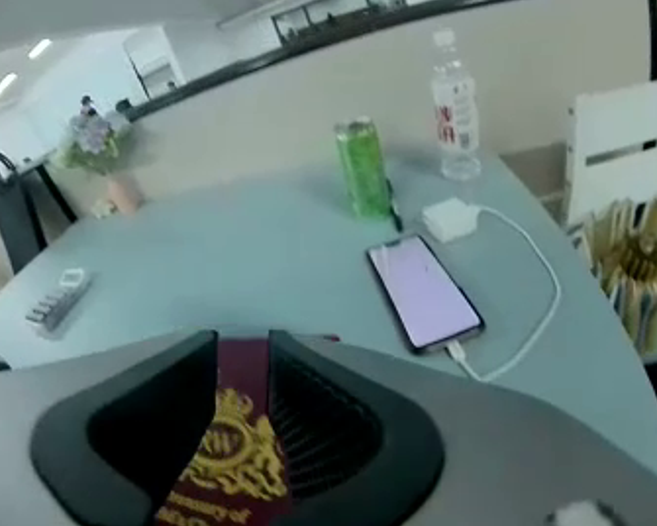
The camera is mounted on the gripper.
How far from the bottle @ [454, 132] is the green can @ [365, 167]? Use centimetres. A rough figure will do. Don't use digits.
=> sixteen centimetres
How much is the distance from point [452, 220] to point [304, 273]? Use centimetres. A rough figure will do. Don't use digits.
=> twenty centimetres
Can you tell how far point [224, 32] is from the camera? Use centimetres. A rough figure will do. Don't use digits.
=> five hundred twenty-five centimetres
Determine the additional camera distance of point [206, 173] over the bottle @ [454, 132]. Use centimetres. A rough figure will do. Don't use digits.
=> twenty-six centimetres
